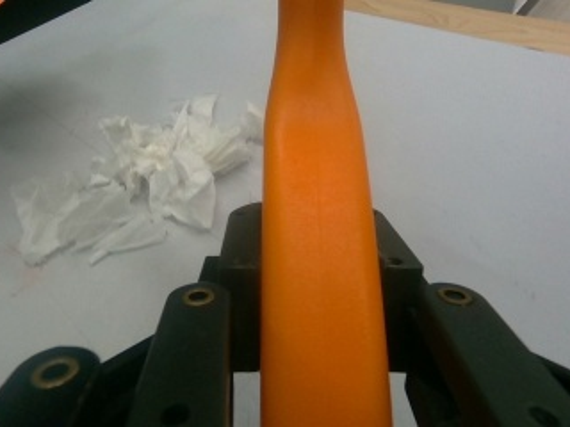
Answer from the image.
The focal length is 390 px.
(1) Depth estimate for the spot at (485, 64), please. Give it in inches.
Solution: 13.0 in
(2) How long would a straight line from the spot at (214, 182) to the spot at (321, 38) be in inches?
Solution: 7.3 in
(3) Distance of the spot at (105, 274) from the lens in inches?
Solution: 9.2 in
